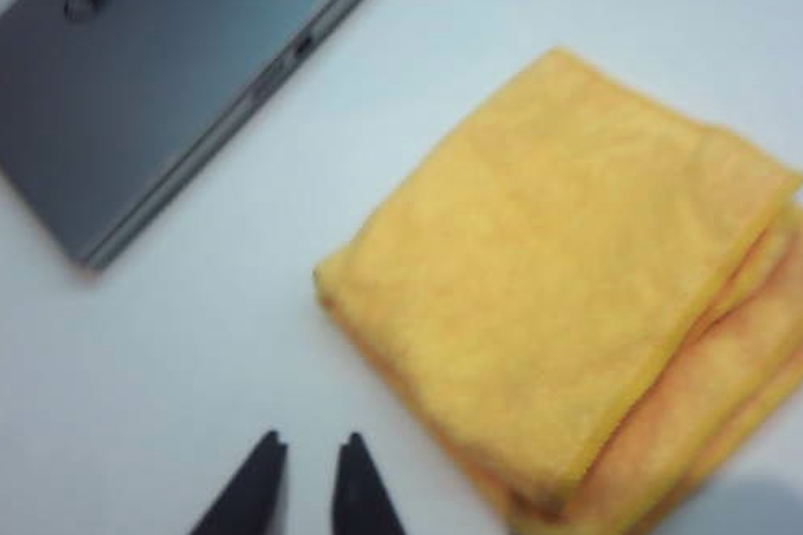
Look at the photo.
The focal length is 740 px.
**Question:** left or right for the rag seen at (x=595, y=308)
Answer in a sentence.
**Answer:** The lateral correction needed for the rag seen at (x=595, y=308) is to the right.

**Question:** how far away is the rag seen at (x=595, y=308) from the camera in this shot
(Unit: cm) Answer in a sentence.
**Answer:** From the lens, the rag seen at (x=595, y=308) is about 25.9 cm away.

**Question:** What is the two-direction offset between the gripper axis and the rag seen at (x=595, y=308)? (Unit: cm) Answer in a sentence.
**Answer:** The sideways and vertical offset from the gripper's axis to the rag seen at (x=595, y=308) is 8.0 cm to the right and 9.4 cm down.

